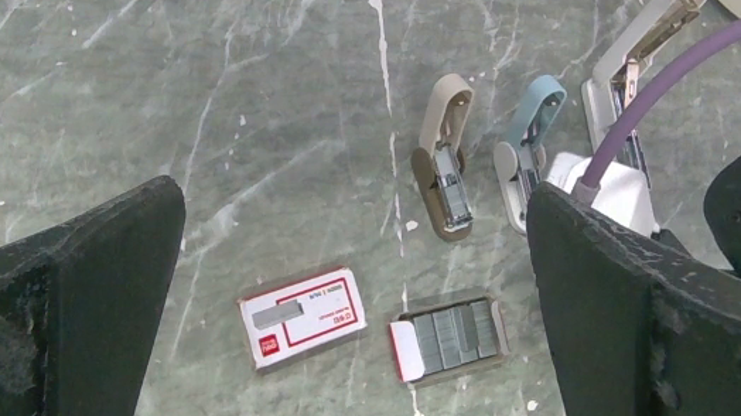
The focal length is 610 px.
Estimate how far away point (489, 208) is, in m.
0.430
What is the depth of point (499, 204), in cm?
43.4
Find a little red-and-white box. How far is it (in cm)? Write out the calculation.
Location: (306, 313)
Edge pixels: (247, 334), (359, 299)
Span in pixels = √((359 - 247)² + (334 - 299)²) = 117 px
True span ≈ 6.6 cm
Depth = focal length · true span / span in pixels = 610 · 6.6 / 117 = 34.4 cm
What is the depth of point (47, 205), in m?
0.328
